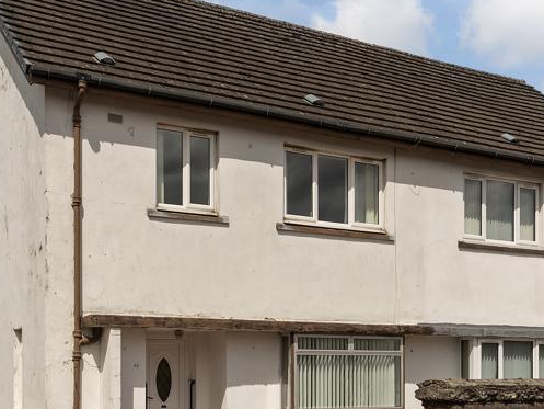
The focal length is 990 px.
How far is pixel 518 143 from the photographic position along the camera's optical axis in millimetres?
19462

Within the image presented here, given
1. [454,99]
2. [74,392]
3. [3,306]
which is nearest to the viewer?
[74,392]

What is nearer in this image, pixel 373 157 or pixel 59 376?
pixel 59 376

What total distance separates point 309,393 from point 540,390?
9.66 m

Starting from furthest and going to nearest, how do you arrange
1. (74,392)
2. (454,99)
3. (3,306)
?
1. (454,99)
2. (3,306)
3. (74,392)

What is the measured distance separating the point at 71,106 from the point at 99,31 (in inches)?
93.3

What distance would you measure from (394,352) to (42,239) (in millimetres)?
6229

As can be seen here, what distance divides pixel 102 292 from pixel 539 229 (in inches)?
357

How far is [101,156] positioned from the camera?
1442 centimetres

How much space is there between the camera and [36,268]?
14.4 metres

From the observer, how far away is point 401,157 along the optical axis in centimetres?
1734

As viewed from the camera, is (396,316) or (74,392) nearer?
(74,392)

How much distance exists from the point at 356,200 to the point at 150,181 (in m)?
3.93

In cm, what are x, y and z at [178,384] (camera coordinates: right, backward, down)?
(-148, -1567, 285)

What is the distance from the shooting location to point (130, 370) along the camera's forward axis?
14.0 m

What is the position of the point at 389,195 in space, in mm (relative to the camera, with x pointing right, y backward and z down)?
(2027, -17104, -151)

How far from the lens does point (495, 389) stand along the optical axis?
589 centimetres

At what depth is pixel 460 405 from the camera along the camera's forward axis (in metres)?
5.76

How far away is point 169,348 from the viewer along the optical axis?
15.6 metres

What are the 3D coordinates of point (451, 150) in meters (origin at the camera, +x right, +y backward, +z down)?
(3.21, -17.70, -0.96)

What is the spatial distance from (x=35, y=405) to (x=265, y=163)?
510 cm

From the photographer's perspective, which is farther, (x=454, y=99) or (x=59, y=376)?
(x=454, y=99)

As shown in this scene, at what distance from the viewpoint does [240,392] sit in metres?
15.1
